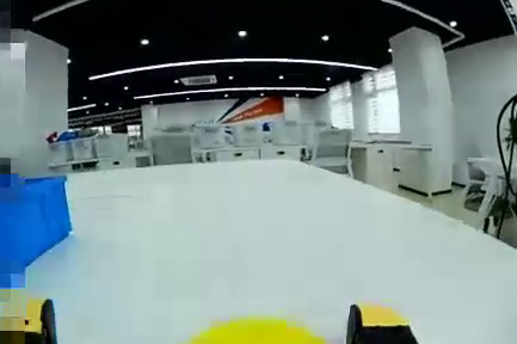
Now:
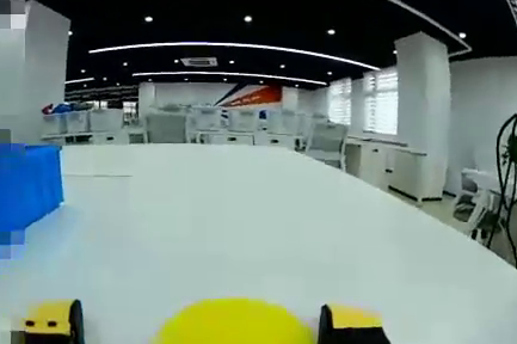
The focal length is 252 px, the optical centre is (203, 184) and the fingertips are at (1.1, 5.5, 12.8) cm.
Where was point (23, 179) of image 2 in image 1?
[29, 210]
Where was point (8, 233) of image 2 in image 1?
[20, 263]
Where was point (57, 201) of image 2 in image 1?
[66, 230]
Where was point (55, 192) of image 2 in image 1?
[63, 223]
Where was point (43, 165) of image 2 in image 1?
[48, 197]
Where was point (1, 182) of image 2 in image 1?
[8, 212]
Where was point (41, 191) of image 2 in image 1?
[48, 222]
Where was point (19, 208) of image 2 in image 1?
[27, 238]
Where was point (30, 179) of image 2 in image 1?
[36, 210]
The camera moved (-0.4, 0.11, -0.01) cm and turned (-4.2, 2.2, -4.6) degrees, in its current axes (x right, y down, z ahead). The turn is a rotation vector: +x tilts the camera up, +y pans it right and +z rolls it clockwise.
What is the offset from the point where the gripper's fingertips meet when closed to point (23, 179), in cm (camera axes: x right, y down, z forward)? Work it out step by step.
Same point in image 1: (29, 210)
Lens distortion: too large to triangulate
Depth ≈ 19.3 cm
Right of the camera ≈ -17.0 cm
Down from the camera ≈ -0.5 cm
Offset = (right, down, depth) - fingertips = (-17.0, -0.5, 19.3) - (1.1, 5.5, 12.8) = (-18.1, -6.0, 6.5) cm
Is that point where the fingertips would close? no
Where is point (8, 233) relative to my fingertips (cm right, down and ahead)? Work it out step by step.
Same point in image 1: (20, 263)
Lens distortion: too large to triangulate
Depth ≈ 17.4 cm
Right of the camera ≈ -17.6 cm
Down from the camera ≈ 4.4 cm
Offset = (right, down, depth) - fingertips = (-17.6, 4.4, 17.4) - (1.1, 5.5, 12.8) = (-18.7, -1.1, 4.6) cm
Is that point where the fingertips would close? no
